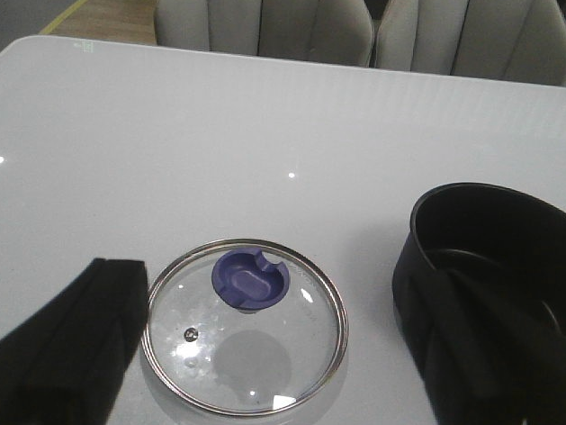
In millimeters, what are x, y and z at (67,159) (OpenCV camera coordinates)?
(-254, -63, 523)

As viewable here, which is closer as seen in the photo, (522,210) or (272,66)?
(522,210)

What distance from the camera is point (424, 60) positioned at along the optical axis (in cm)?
110.2

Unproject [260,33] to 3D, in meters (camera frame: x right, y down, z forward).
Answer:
(-0.056, -0.441, 1.074)

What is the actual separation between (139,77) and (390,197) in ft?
1.446

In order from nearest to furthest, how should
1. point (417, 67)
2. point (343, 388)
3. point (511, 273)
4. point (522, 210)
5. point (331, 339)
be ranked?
point (343, 388), point (331, 339), point (522, 210), point (511, 273), point (417, 67)

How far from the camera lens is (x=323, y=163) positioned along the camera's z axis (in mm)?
582

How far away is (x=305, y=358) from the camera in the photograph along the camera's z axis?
367mm

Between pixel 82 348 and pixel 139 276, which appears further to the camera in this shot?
pixel 139 276

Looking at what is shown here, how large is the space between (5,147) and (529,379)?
59.9 cm

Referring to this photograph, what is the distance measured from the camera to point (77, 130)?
22.50 inches

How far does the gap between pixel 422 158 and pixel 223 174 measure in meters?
0.284

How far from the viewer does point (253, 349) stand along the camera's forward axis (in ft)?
1.205

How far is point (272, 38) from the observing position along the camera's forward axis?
1.072m

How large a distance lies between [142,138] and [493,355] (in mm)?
560

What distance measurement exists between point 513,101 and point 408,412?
66.7 cm

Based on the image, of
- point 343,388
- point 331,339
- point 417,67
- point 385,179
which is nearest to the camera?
point 343,388

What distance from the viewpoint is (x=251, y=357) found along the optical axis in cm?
36.2

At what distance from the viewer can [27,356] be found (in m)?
0.068

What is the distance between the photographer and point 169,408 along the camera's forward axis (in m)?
0.328

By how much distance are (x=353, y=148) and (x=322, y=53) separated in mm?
515

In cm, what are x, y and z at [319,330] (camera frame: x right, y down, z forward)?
(3.2, 10.1, 38.8)

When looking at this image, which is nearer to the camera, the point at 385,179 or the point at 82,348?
the point at 82,348
